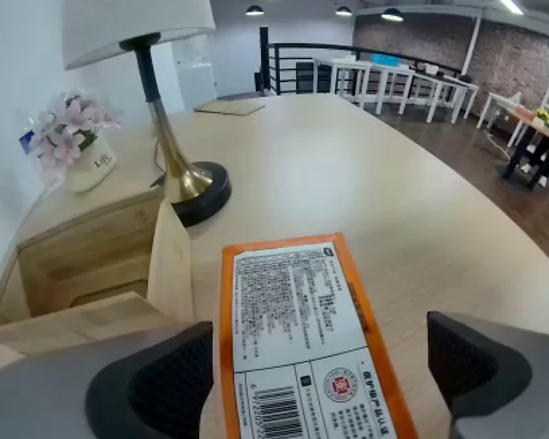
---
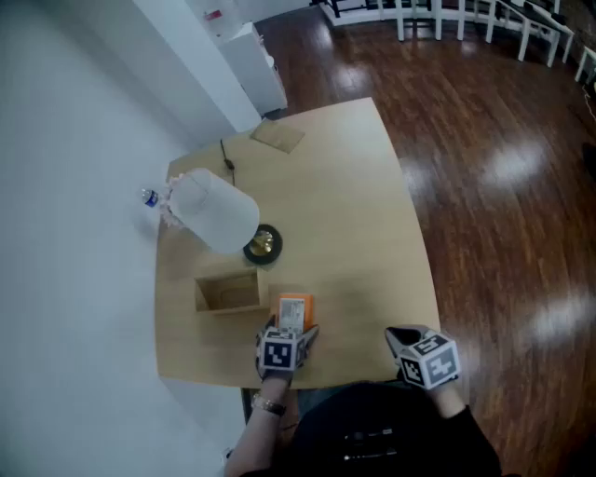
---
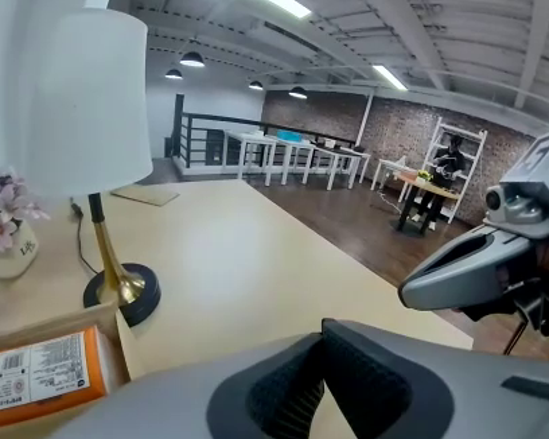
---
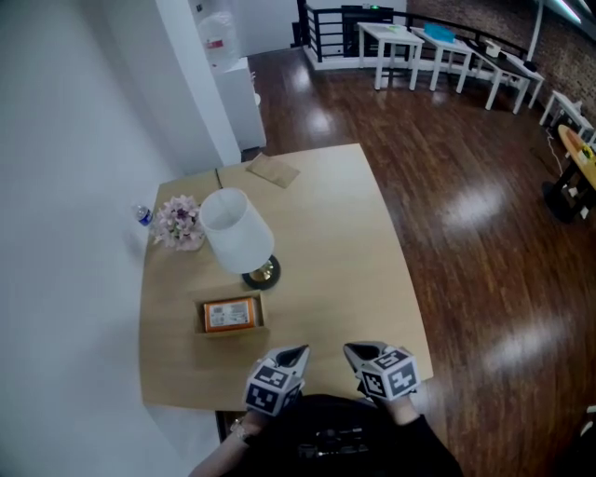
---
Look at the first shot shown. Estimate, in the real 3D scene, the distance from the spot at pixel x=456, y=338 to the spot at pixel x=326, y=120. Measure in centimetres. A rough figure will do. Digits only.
55
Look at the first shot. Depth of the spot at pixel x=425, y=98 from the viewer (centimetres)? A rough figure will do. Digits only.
336
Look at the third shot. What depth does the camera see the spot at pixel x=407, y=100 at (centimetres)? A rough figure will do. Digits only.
386
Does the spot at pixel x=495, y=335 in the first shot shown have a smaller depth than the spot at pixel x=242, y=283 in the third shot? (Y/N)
Y
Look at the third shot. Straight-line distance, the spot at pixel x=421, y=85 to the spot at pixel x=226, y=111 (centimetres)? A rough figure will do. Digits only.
531
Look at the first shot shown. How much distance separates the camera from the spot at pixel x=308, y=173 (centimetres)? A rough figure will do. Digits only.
32
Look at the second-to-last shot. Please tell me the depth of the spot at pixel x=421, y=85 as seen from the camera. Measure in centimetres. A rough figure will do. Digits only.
347
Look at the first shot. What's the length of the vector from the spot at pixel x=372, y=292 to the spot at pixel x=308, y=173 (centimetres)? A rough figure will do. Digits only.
22
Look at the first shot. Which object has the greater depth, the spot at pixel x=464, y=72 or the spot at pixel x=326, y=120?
spot at pixel x=464, y=72
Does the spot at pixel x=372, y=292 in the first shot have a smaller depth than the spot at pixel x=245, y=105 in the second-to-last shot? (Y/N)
Y
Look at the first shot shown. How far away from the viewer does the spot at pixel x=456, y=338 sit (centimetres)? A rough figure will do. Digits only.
6
